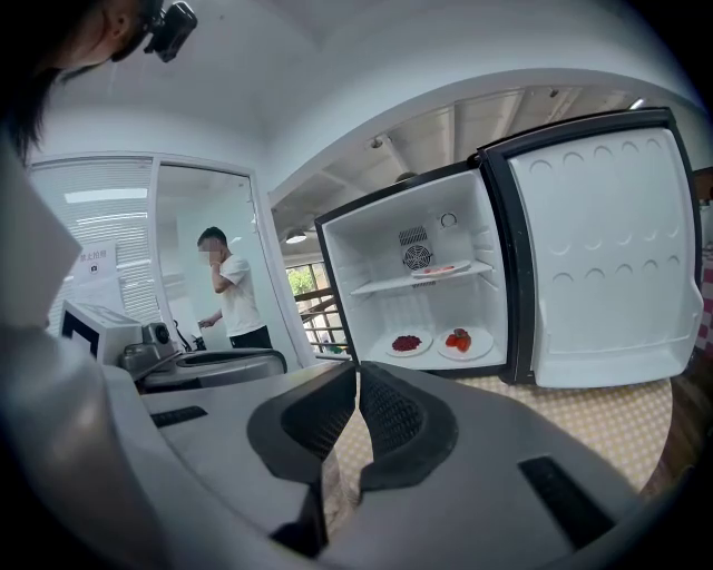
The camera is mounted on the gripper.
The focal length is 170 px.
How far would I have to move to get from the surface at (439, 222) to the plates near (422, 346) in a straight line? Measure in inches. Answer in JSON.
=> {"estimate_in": 14.8}
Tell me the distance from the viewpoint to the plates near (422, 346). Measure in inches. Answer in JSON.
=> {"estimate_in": 17.6}
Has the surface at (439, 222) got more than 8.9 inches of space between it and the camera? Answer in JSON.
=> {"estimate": true}
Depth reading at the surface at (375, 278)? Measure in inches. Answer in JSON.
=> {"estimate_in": 23.7}
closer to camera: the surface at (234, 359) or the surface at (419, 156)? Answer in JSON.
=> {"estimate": "surface at (234, 359)"}
